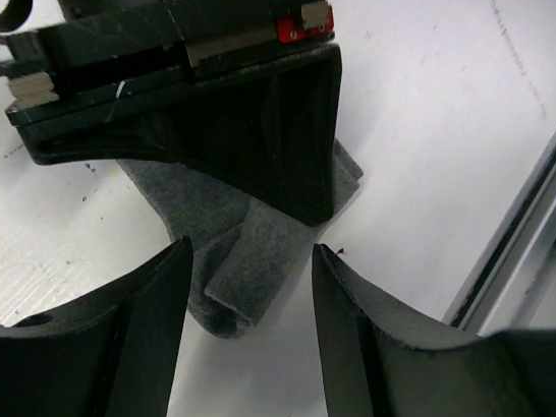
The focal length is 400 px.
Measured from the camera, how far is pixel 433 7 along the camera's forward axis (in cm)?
24.4

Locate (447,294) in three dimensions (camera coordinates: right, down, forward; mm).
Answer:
(83, 42, 196)

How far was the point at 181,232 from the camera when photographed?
0.186 metres

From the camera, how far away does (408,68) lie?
230 mm

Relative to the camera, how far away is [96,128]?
4.55 inches

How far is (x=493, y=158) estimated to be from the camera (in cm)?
21.9

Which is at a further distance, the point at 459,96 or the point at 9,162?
the point at 459,96

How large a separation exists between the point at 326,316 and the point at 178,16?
9.2cm

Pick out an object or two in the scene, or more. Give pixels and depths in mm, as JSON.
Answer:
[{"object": "grey socks", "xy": [248, 252], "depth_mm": 177}, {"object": "metal rail", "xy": [529, 222], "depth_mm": 211}]

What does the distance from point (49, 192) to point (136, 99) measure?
10.8cm

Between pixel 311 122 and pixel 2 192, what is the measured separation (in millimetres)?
151

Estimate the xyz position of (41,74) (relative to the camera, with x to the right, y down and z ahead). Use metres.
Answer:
(-0.056, -0.032, 0.091)

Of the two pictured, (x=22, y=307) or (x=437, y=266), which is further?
(x=437, y=266)

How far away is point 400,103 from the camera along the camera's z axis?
223 millimetres

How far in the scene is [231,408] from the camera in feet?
0.565

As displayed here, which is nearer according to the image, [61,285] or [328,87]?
[328,87]

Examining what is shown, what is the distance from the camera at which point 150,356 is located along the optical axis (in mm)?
98

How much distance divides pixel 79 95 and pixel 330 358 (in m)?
0.098
